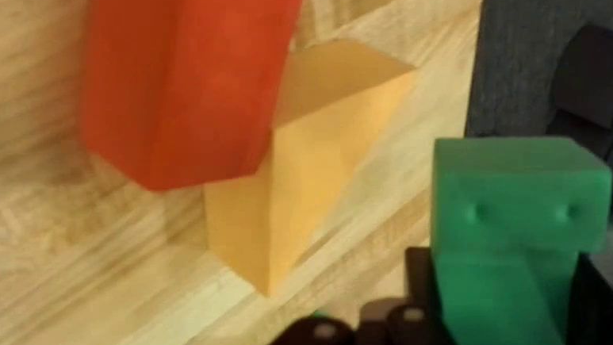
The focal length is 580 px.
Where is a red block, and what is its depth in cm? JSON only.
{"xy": [193, 63], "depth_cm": 14.0}
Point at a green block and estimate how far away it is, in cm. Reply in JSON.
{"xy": [522, 198], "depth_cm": 13.7}
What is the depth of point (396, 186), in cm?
32.7
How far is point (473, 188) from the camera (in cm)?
13.6
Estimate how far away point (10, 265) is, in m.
0.168
